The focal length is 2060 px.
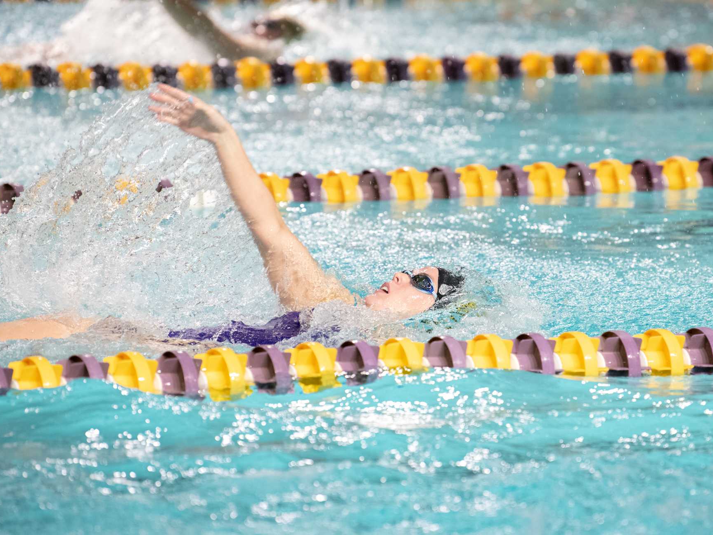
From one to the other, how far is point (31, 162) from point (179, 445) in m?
6.41

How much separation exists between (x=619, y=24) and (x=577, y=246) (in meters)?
13.2

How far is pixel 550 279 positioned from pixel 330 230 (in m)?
1.75

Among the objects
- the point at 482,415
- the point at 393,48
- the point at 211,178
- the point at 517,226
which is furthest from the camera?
the point at 393,48

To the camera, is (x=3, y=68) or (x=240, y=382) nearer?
(x=240, y=382)

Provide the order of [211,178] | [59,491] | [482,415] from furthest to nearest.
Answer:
[211,178], [482,415], [59,491]

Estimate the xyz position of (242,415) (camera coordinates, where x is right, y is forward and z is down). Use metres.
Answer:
(-0.30, 5.35, 0.38)

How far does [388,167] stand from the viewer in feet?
38.4

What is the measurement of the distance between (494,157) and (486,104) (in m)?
2.53

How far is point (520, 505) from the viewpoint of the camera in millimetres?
4532

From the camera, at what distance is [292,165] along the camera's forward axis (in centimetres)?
1172

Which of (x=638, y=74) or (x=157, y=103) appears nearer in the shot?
(x=157, y=103)

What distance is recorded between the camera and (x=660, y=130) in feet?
43.0

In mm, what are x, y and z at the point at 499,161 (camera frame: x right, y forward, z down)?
(833, 12034, -619)

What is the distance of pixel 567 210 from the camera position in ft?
33.4

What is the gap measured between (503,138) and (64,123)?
276 centimetres

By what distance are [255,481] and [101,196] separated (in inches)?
108

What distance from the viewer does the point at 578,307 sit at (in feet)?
24.5

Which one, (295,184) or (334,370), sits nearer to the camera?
(334,370)

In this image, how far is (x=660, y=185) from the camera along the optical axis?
35.3 ft

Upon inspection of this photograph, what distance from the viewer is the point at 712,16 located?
2319 centimetres

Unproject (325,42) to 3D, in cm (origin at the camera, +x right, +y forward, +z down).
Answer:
(-29, 1934, -211)

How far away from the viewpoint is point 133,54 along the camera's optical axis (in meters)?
17.1
